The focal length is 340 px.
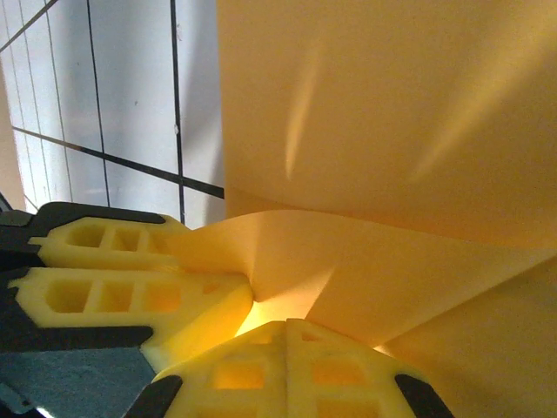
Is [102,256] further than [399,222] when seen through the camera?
Yes

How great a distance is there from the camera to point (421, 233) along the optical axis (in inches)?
2.75

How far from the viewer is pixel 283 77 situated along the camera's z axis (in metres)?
0.09

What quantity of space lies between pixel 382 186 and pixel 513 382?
0.04m

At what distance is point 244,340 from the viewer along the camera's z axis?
0.08 meters

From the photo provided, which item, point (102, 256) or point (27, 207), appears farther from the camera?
point (27, 207)

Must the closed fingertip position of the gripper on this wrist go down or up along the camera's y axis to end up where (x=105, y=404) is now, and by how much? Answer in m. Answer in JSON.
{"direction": "down", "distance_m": 0.017}

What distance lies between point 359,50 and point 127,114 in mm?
138

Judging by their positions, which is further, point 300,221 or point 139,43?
point 139,43

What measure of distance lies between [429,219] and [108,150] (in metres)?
0.20

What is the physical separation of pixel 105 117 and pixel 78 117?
0.06m

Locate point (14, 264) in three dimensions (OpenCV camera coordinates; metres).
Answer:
(-0.075, 0.015, 0.097)

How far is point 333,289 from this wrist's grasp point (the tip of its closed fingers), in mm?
19

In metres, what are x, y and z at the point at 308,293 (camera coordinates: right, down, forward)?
(0.009, 0.023, 0.097)

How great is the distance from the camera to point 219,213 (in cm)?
12.7

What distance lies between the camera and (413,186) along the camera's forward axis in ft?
0.23

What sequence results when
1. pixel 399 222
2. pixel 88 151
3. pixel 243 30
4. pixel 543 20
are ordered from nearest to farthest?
pixel 543 20, pixel 399 222, pixel 243 30, pixel 88 151

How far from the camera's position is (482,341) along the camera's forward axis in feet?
0.22

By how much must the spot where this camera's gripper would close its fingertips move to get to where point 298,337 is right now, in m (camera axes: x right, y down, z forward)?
(0.003, -0.006, -0.014)

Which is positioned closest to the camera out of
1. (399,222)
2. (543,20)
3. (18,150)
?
(543,20)

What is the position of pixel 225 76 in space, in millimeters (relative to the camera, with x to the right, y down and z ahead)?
(-17, -44, 110)

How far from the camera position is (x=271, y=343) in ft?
0.25

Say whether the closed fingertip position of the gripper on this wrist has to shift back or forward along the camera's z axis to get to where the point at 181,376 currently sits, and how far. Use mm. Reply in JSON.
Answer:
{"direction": "back", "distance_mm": 29}

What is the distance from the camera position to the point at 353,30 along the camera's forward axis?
75 mm

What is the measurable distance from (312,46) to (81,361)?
9.3 cm

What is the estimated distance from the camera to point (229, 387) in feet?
0.24

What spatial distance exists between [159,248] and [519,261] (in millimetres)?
102
